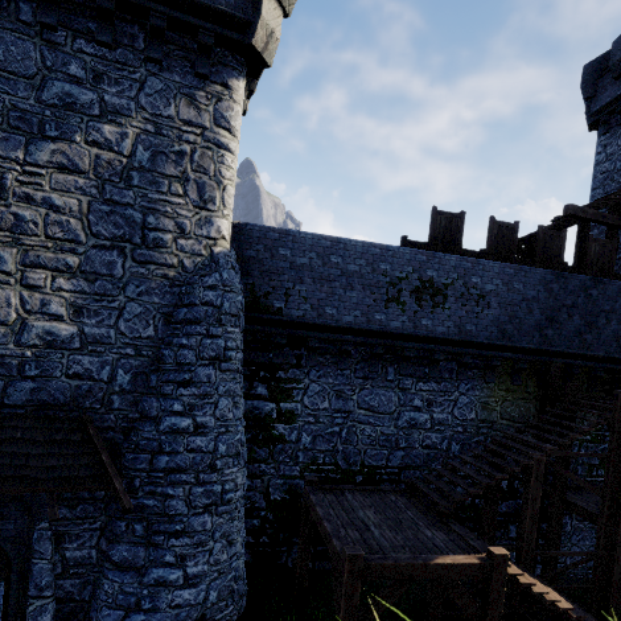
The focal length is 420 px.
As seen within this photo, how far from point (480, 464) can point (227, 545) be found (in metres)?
6.80

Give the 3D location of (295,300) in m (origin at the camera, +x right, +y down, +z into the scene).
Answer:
(-0.43, -0.22, 12.17)

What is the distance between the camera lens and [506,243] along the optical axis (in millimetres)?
14680

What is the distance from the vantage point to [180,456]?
356 inches

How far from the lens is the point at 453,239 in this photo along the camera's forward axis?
1433 centimetres

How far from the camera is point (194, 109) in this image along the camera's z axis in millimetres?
10210

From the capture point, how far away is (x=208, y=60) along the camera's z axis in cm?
1025

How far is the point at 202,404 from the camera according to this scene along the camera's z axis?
31.1 ft

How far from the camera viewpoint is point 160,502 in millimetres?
8926

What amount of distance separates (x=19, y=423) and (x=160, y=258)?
4.49 metres

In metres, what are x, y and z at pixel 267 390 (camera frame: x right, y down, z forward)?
(-1.27, 2.42, 12.37)

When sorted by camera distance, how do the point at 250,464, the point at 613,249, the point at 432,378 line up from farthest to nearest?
1. the point at 613,249
2. the point at 432,378
3. the point at 250,464

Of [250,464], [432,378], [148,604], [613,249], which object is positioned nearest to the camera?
[148,604]

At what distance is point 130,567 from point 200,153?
9452 mm

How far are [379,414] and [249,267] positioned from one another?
5988 mm

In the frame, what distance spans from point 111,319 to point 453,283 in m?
9.63

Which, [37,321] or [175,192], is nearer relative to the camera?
[37,321]

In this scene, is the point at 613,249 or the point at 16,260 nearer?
the point at 16,260

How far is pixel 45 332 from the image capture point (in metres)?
8.90

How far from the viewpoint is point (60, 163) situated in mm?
9176

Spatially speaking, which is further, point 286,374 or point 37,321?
point 286,374

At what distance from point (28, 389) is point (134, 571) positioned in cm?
457

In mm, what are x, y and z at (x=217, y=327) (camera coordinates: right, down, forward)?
(-2180, 431, 9925)
